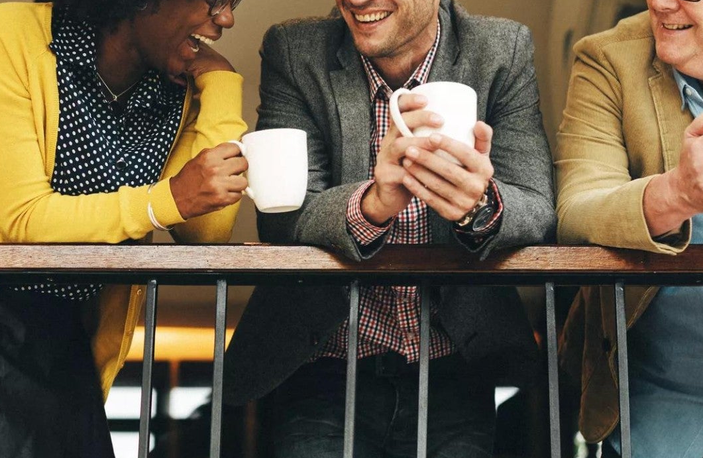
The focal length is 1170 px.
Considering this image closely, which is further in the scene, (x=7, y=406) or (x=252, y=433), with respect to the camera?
(x=252, y=433)

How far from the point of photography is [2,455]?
1680mm

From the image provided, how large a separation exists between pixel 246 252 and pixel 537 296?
12.9 feet

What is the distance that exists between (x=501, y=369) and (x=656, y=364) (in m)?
0.24

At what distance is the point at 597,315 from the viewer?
2.00m

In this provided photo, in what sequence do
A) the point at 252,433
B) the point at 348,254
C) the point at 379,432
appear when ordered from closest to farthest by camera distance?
the point at 348,254, the point at 379,432, the point at 252,433

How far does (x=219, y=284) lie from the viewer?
160 cm

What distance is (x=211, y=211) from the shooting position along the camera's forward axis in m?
1.67

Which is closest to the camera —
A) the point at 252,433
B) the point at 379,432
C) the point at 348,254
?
the point at 348,254

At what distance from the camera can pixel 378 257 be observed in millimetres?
1603

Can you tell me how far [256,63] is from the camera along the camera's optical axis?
4788 millimetres

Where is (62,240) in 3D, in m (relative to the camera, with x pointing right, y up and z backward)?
(-0.42, -0.02, -1.67)

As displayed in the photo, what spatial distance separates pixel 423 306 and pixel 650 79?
0.60m

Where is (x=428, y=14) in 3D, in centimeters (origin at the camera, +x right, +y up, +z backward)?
(13, 36, -197)

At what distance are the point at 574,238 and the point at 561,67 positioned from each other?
2.76 meters

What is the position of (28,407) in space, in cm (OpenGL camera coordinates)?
(-49, -27, -173)

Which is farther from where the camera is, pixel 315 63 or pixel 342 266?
pixel 315 63

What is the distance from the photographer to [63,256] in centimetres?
159

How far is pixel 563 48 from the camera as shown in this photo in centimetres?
437

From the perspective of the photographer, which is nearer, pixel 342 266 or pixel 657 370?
pixel 342 266

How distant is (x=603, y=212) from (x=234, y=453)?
13.0 ft

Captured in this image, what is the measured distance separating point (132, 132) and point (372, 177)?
0.41 meters

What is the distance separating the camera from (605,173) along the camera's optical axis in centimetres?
187
